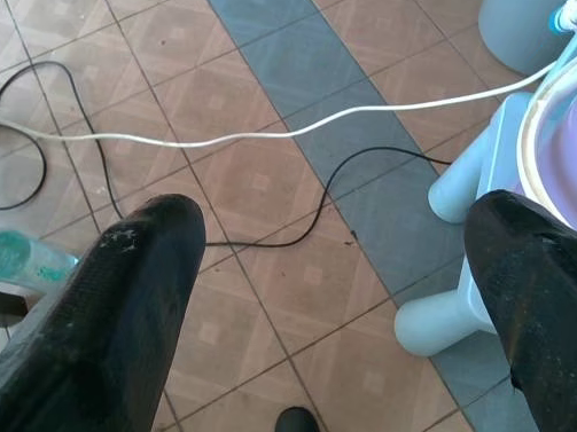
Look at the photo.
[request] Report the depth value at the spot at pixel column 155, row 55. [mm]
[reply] I'd say 965 millimetres.
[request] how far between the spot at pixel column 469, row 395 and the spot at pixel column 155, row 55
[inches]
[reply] I'd say 34.4 inches.
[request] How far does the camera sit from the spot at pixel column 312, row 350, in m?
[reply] It's 0.778 metres away.
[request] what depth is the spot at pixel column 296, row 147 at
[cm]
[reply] Its depth is about 88.8 centimetres.
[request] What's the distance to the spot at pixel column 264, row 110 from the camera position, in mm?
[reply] About 914 millimetres.
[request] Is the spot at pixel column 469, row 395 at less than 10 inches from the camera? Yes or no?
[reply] no
